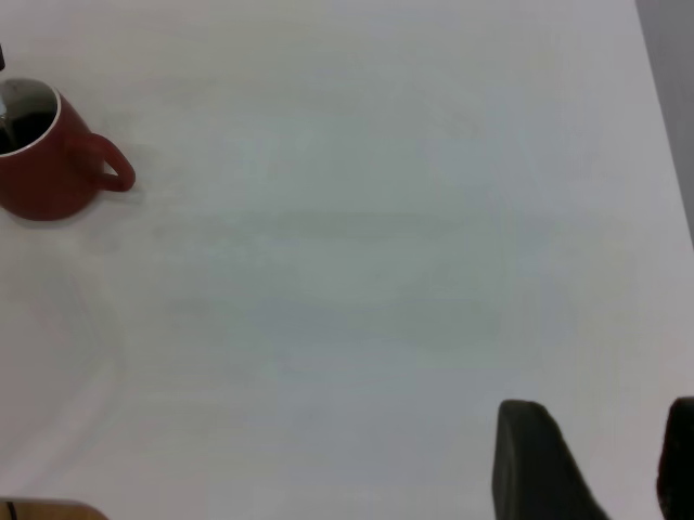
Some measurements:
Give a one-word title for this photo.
Tabletop
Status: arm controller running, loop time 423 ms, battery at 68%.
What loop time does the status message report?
423 ms
Estimate how far from the lens the cup located at [49, 174] is. Answer in centimetres. Just the number.
51.5
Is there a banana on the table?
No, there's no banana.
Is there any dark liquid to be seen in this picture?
Yes, there is dark liquid inside the mug.
